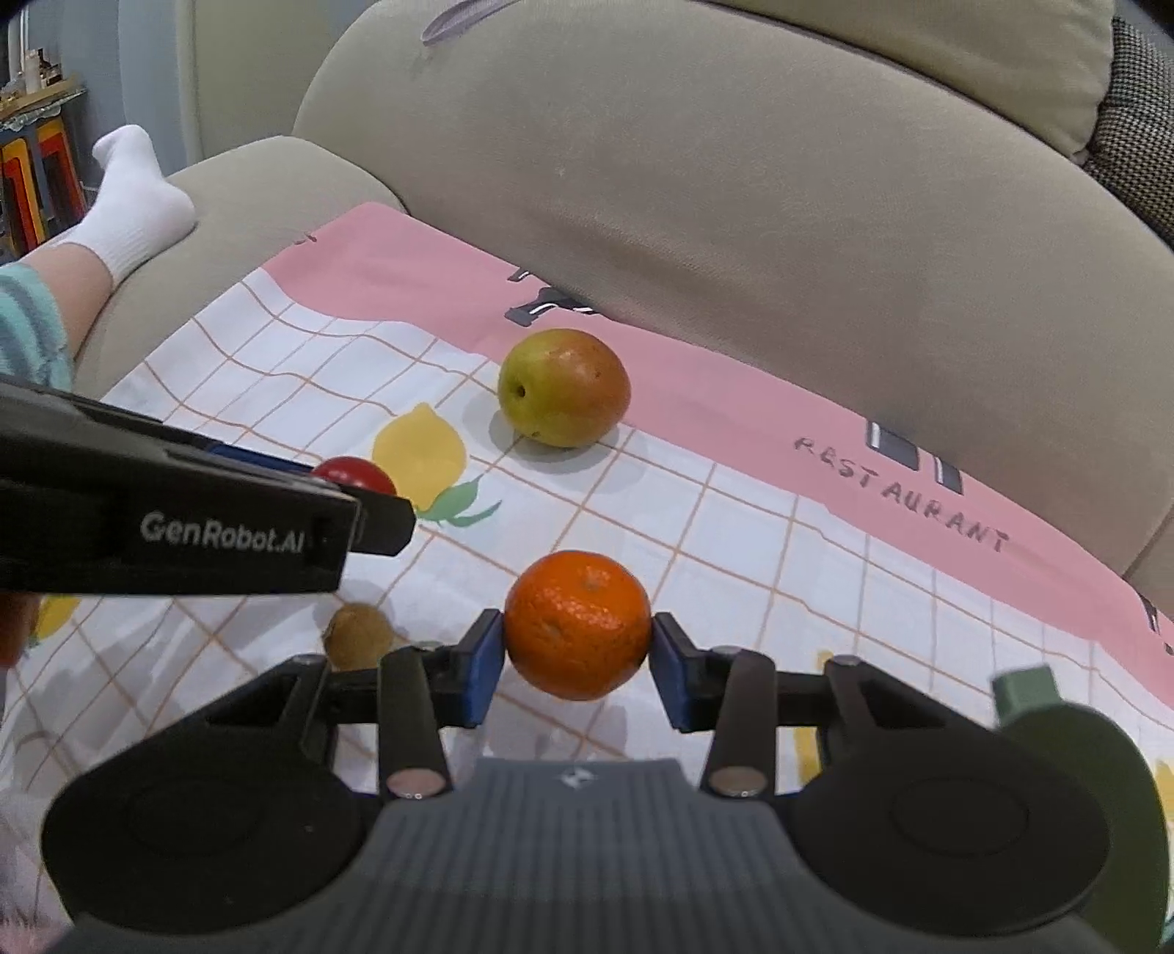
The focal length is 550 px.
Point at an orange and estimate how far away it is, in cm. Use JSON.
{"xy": [577, 624], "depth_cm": 12.3}
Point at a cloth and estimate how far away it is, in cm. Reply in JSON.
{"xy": [734, 544], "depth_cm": 26.1}
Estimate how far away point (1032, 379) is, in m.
0.30
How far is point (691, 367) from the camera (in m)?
0.36
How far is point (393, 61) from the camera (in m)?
0.40
